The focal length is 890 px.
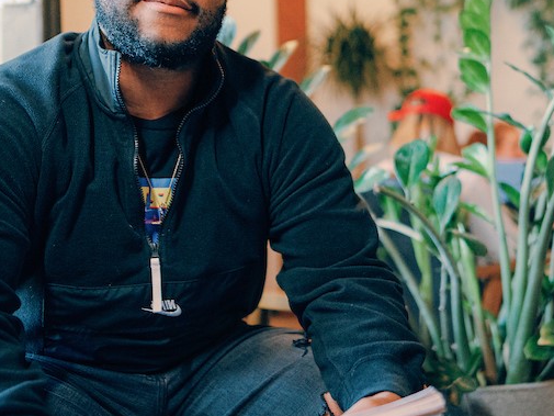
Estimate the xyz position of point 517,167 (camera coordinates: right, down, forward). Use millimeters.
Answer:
(827, -139, 3012)

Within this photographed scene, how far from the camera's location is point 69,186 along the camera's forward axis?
1.25 meters

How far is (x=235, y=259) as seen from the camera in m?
1.31

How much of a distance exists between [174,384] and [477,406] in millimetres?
551

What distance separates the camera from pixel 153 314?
1.28 m

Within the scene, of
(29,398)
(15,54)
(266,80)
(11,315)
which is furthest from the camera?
(15,54)

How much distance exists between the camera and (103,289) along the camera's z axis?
1266 millimetres

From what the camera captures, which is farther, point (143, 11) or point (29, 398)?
point (143, 11)

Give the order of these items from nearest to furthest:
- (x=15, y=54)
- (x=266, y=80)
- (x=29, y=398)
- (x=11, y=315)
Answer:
(x=29, y=398), (x=11, y=315), (x=266, y=80), (x=15, y=54)

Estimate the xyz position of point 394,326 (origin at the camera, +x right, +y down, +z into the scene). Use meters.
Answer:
(0.16, 0.16, 1.19)

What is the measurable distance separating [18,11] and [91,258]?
966 millimetres

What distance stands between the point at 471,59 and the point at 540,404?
0.62 metres

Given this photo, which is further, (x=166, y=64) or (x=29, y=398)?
(x=166, y=64)

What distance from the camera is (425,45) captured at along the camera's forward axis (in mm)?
5383

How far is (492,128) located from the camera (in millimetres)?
1697

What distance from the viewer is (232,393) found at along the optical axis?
1263mm

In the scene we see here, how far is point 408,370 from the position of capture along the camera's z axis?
1152 millimetres

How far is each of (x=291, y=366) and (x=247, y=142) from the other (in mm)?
331

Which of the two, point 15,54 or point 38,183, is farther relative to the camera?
point 15,54

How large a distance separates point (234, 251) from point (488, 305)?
1070mm

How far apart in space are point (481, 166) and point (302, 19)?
404cm

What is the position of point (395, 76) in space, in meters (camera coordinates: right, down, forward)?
(0.73, -0.81, 5.39)

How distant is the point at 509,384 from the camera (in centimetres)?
158
